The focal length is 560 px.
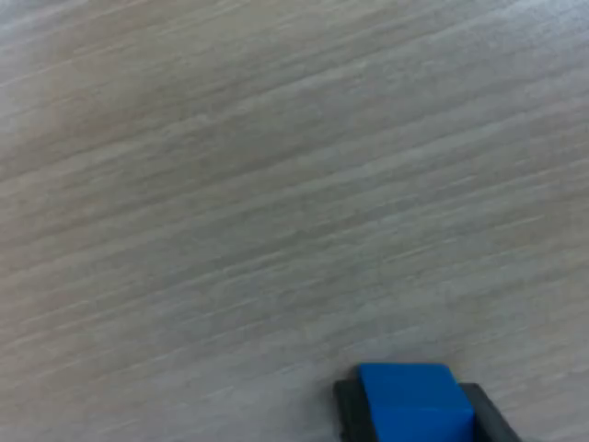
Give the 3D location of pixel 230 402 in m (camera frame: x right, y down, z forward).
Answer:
(-0.019, 0.053, 0.166)

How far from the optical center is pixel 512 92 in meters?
0.15

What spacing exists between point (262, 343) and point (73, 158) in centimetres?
7.3

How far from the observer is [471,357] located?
6.50 inches

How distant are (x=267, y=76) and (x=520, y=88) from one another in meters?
0.07

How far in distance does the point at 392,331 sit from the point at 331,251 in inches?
1.17

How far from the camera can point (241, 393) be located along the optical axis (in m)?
0.17

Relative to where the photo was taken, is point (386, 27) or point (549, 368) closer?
point (386, 27)

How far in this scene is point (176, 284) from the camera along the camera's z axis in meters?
0.16

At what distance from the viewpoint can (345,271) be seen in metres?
0.16

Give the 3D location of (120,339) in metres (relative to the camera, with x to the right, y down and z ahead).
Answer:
(-0.049, 0.033, 0.161)

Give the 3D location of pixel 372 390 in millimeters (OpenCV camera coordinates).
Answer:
(21, 44, 149)

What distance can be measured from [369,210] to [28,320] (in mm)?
100

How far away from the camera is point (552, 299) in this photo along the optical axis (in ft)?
0.53

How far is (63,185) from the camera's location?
151 mm

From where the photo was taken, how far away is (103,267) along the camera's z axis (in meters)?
0.16

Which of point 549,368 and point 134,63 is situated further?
point 549,368

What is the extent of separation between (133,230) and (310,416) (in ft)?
0.25

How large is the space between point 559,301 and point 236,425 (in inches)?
3.94

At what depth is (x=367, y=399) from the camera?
14.6 cm
